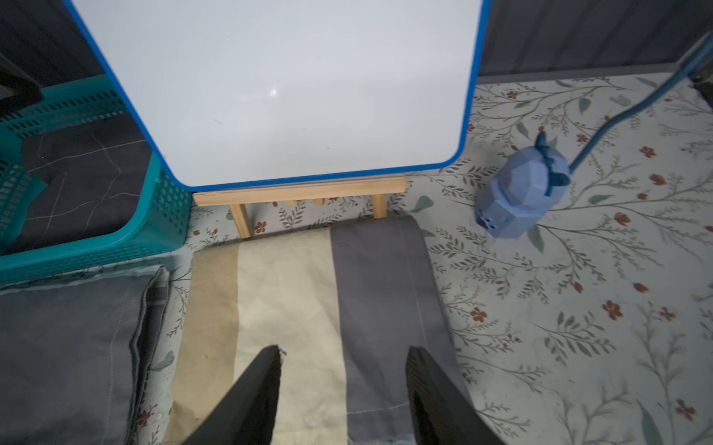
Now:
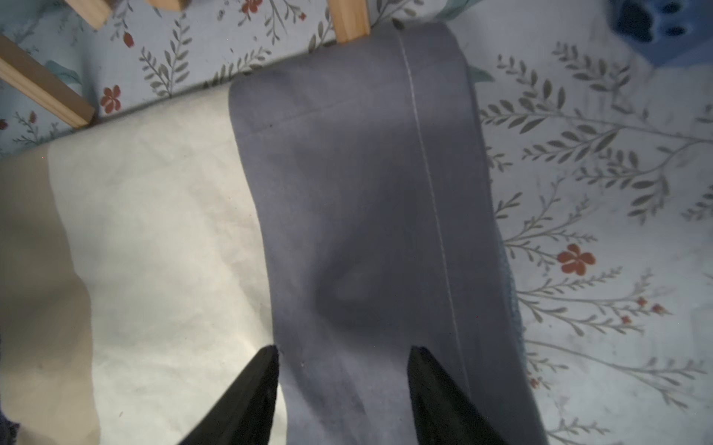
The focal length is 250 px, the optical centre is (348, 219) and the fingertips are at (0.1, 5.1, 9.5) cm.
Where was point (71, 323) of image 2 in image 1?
[228, 333]
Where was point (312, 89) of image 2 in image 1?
[364, 233]
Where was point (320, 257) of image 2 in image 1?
[364, 302]
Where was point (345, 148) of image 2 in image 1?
[377, 256]
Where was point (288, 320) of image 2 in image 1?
[348, 331]
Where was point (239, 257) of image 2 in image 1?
[326, 300]
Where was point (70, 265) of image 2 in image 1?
[236, 301]
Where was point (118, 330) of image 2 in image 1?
[253, 337]
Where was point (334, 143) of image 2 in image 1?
[373, 254]
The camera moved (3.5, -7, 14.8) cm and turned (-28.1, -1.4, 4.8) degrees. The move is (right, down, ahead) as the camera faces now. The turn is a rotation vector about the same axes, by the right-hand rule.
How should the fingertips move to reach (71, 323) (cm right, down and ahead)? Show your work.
Same point in image 1: (228, 333)
Lens distortion: small
Corrected for the turn = (228, 333) rotated by (28.1, 1.4, -4.8) degrees = (250, 211)
Parallax in x = 250 - 71 = 179 px
Pixels from centre = 250 - 348 = -98 px
Depth = (focal length * move right - pixels from centre * move ahead) / parallax = (250 * 3.5 - (-98) * 14.8) / 179 = (875 - (-1450.4)) / 179 = 2325.4 / 179 = 13.0 cm
Right of the camera: about -14.5 cm
Down from the camera: about 5.1 cm
Offset = (right, down, depth) - fingertips = (-14.5, 5.1, 13.0) - (0.1, 5.1, 9.5) = (-14.6, 0.0, 3.5) cm
Would the fingertips close on that exact spot? no
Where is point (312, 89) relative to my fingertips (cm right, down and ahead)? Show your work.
Same point in image 1: (364, 233)
Lens distortion: small
Corrected for the turn = (364, 233) rotated by (28.1, 1.4, -4.8) degrees = (368, 101)
Parallax in x = 368 - 312 = 56 px
Pixels from centre = 368 - 348 = 20 px
Depth = (focal length * move right - pixels from centre * move ahead) / parallax = (250 * 3.5 - 20 * 14.8) / 56 = (875 - 296) / 56 = 579 / 56 = 10.3 cm
Right of the camera: about -1.5 cm
Down from the camera: about -5.0 cm
Offset = (right, down, depth) - fingertips = (-1.5, -5.0, 10.3) - (0.1, 5.1, 9.5) = (-1.6, -10.1, 0.8) cm
Would the fingertips close on that exact spot? no
